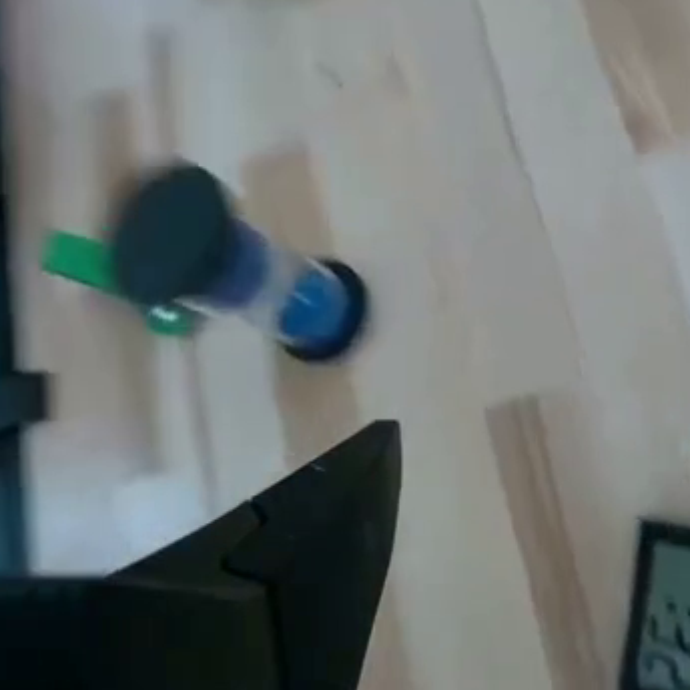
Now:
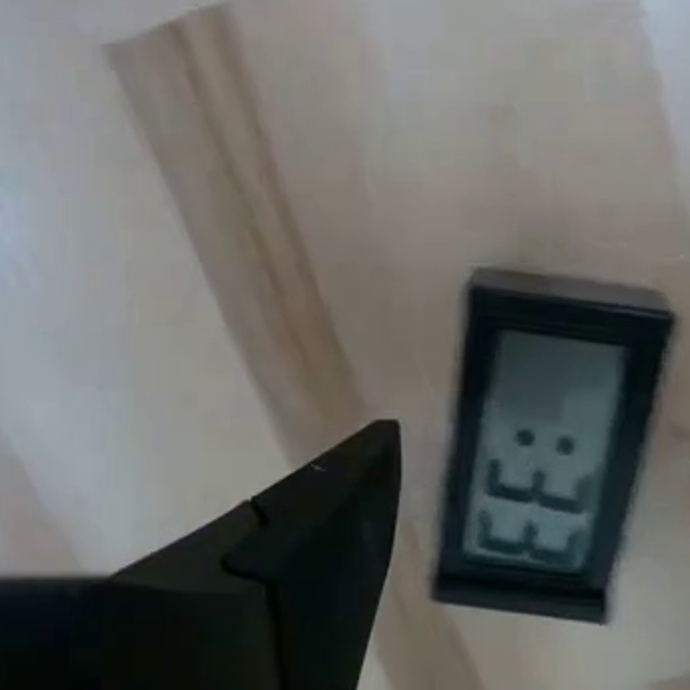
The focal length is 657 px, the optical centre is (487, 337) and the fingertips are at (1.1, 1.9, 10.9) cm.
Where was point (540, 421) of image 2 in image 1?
[678, 597]
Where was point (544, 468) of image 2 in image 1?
[681, 626]
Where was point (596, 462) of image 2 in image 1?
out of view
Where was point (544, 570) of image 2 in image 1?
out of view
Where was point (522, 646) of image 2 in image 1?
out of view
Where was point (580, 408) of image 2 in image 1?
out of view
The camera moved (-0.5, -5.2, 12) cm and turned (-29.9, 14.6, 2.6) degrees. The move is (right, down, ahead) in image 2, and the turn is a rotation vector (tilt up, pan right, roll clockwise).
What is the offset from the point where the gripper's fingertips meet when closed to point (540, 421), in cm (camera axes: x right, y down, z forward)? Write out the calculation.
Match in image 1: (678, 597)
Lens distortion: small
Corrected for the turn = (678, 597) rotated by (29.9, -14.6, -2.6) degrees = (499, 232)
Parallax in y = 232 - 421 = -189 px
Pixels from centre = 232 - 337 = -105 px
Depth = (focal length × move down - pixels from centre × move ahead) / parallax = (657 × (-5.2) - (-105) × 12) / (-189) = (-3416.4 - (-1260)) / (-189) = -2156.4 / (-189) = 11.4 cm
Right of the camera = (x - centre x) × depth / focal length = (540 - 487) × 11.4 / 657 = 0.9 cm
Down from the camera = (y - centre y) × depth / focal length = (421 - 337) × 11.4 / 657 = 1.5 cm
From the fingertips = (right, down, depth) - fingertips = (0.9, 1.5, 11.4) - (1.1, 1.9, 10.9) = (-0.2, -0.4, 0.5) cm
Between the fingers? maybe
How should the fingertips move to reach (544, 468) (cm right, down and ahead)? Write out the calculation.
Match in image 1: (681, 626)
Lens distortion: small
Corrected for the turn = (681, 626) rotated by (29.9, -14.6, -2.6) degrees = (501, 256)
Parallax in y = 256 - 468 = -212 px
Pixels from centre = 256 - 337 = -81 px
Depth = (focal length × move down - pixels from centre × move ahead) / parallax = (657 × (-5.2) - (-81) × 12) / (-212) = (-3416.4 - (-972)) / (-212) = -2444.4 / (-212) = 11.5 cm
Right of the camera = (x - centre x) × depth / focal length = (544 - 487) × 11.5 / 657 = 1.0 cm
Down from the camera = (y - centre y) × depth / focal length = (468 - 337) × 11.5 / 657 = 2.3 cm
From the fingertips = (right, down, depth) - fingertips = (1.0, 2.3, 11.5) - (1.1, 1.9, 10.9) = (-0.1, 0.4, 0.6) cm
Between the fingers? yes
